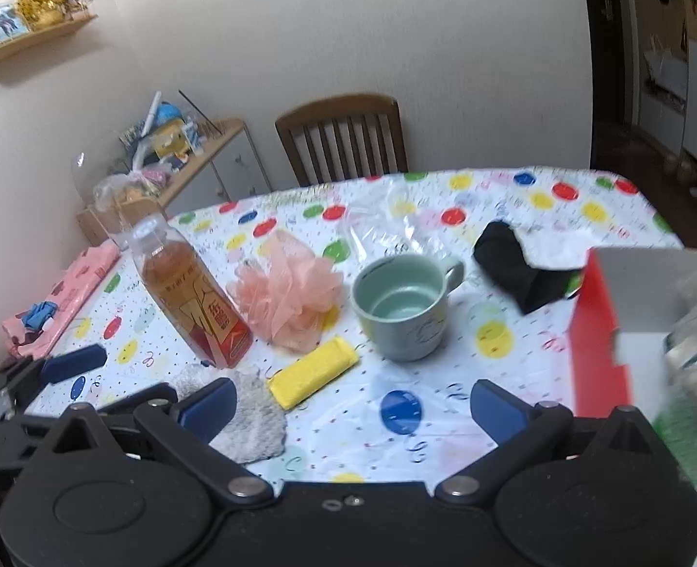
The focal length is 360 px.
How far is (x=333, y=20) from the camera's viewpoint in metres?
0.965

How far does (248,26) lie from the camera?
3.259ft

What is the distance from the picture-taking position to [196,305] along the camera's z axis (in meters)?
0.349

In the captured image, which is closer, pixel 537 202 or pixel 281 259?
pixel 281 259

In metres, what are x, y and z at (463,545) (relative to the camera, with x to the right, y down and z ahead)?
(0.017, 0.038, 0.041)

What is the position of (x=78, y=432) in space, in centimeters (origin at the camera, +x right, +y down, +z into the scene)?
(-6.5, 3.5, 6.3)

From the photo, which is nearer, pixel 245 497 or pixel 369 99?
pixel 245 497

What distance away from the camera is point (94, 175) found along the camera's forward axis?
88.5cm

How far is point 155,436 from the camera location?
67mm

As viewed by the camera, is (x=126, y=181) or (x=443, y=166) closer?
(x=126, y=181)

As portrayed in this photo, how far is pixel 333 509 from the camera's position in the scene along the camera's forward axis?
5.2 cm

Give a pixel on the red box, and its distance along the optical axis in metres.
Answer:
(601,336), 0.214 metres

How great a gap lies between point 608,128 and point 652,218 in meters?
2.752

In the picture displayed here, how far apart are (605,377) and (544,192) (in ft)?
1.267

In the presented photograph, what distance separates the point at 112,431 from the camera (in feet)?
0.223

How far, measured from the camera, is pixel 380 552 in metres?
0.041

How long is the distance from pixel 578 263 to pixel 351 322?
0.279m

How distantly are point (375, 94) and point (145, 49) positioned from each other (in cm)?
94.6
